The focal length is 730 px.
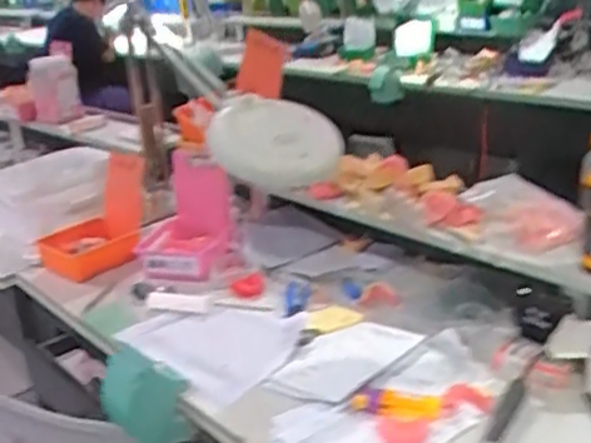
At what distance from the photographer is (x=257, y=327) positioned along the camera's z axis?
4.112ft

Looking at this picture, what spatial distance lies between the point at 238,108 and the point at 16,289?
2.400 feet

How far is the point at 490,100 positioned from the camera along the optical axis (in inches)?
107.26

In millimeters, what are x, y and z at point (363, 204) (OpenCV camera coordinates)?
(120, -30, 1283)

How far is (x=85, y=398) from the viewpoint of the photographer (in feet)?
4.697

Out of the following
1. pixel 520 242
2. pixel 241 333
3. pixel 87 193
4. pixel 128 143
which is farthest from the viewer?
pixel 128 143

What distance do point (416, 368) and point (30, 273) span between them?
0.877 m

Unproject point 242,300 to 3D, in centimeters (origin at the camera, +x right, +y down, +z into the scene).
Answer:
(-9.4, 14.1, 128.6)

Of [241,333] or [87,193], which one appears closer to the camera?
[241,333]

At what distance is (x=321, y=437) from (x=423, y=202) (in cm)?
44.8

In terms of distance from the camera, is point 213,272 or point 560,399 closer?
point 560,399

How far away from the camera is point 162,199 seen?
1808 millimetres

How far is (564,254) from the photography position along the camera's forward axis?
42.65 inches

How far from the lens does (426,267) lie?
4.469 ft

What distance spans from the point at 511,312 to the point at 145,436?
0.606 metres

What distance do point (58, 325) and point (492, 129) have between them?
1910mm

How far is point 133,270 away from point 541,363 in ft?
2.550

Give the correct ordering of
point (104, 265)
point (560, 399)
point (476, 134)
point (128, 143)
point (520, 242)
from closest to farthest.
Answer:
1. point (560, 399)
2. point (520, 242)
3. point (104, 265)
4. point (128, 143)
5. point (476, 134)

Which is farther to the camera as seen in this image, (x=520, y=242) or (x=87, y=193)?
(x=87, y=193)

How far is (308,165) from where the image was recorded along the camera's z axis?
3.940 ft

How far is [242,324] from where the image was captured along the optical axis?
49.96 inches

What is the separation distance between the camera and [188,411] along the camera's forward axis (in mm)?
1025

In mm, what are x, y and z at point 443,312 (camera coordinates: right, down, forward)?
(244, 149, 1202)
